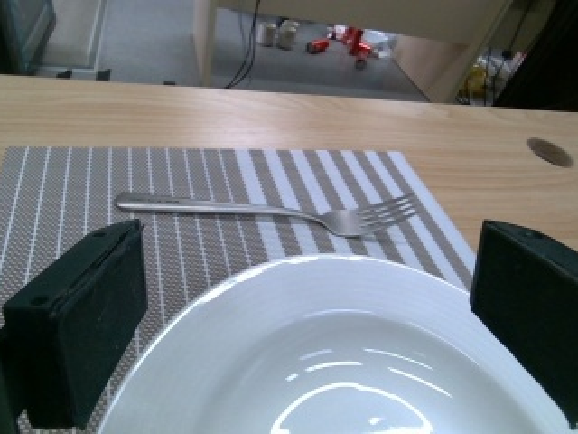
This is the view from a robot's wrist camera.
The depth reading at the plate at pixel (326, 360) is 7.2 inches.
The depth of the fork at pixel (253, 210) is 10.1 inches.
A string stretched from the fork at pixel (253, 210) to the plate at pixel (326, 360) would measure 4.3 inches.
